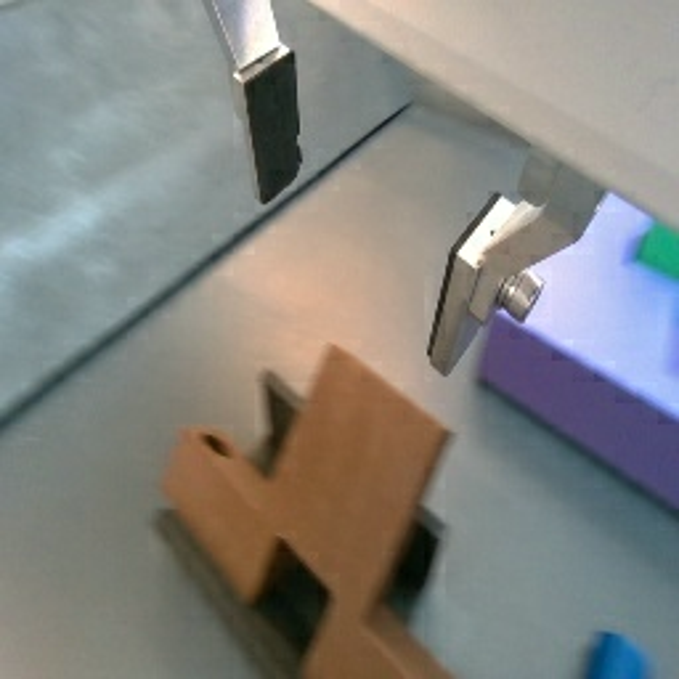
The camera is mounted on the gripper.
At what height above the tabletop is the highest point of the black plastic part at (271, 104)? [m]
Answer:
0.182
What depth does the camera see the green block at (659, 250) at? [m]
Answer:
0.283
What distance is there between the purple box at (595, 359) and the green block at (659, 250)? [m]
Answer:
0.097
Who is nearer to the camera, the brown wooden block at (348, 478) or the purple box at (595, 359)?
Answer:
brown wooden block
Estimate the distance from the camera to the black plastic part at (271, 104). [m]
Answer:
0.144
